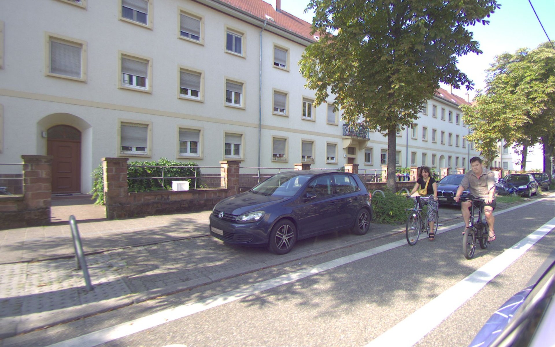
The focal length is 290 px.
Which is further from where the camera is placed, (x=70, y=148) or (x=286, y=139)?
(x=286, y=139)

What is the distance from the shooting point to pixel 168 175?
358 inches

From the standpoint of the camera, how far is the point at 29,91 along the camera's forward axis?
11155mm

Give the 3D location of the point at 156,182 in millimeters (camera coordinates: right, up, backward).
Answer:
(-3638, -372, -8922)

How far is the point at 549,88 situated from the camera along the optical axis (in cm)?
1964

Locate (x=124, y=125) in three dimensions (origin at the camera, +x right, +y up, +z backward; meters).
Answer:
(-6.96, 2.02, -13.38)

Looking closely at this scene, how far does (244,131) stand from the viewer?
57.1 feet

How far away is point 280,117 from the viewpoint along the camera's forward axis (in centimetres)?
1926

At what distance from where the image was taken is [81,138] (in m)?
12.7

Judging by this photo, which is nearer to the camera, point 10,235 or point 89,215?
point 10,235

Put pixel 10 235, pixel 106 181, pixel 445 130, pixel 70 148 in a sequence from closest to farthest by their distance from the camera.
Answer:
1. pixel 10 235
2. pixel 106 181
3. pixel 70 148
4. pixel 445 130

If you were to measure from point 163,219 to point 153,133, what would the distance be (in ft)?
25.3

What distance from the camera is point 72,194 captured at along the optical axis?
12475mm

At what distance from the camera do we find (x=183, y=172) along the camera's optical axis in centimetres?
946

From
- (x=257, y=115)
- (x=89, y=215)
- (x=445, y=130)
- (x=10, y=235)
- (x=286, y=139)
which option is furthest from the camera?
(x=445, y=130)

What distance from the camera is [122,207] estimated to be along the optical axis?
25.3ft

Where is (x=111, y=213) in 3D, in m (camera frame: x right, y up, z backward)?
(-4.27, -1.10, -7.53)

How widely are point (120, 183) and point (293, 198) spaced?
5094 mm

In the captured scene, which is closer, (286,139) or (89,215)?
(89,215)

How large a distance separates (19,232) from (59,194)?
7381mm

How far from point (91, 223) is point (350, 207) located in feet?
20.4

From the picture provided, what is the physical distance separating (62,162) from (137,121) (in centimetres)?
353

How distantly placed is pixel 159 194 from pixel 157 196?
79mm
